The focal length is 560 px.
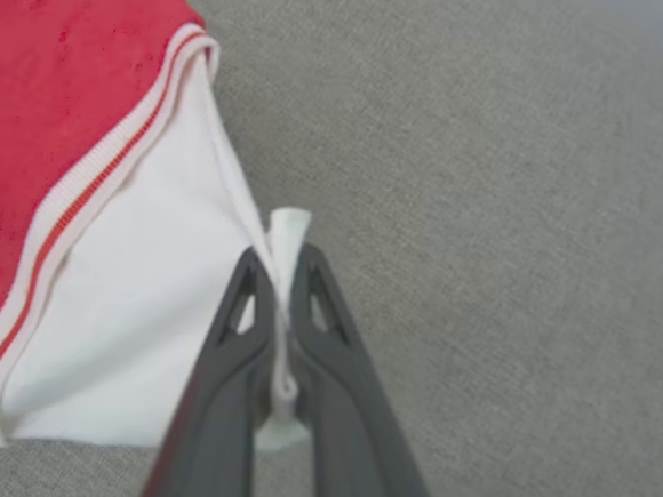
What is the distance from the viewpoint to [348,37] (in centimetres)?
26.5

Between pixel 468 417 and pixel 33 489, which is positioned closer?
pixel 33 489

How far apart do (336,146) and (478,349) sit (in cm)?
10.4

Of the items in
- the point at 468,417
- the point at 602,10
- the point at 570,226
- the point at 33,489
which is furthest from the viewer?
the point at 602,10

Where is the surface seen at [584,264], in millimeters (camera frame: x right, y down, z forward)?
(111, 7, 258)

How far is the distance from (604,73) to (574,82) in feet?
0.068

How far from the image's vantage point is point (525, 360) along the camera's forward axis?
23.9cm

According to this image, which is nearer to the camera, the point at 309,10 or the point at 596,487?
the point at 596,487

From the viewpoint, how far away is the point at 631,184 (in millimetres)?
277

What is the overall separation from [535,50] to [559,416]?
17.7cm

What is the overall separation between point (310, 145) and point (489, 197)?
0.083 metres

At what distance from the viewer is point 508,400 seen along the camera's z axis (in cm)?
23.3

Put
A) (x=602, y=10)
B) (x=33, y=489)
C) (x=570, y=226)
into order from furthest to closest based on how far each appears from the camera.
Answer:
(x=602, y=10)
(x=570, y=226)
(x=33, y=489)

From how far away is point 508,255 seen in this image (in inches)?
9.83

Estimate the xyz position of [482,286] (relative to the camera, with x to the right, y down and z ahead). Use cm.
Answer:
(6.3, 1.6, 24.3)

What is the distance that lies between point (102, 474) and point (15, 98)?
0.140 m

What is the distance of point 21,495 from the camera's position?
19.0cm

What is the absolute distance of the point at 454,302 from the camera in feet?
0.782

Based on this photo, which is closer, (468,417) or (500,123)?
(468,417)

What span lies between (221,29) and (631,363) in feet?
0.764

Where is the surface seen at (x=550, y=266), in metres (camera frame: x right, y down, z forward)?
(0.094, 0.008, 0.253)

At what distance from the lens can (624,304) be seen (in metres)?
0.257

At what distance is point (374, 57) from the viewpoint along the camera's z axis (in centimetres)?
26.5
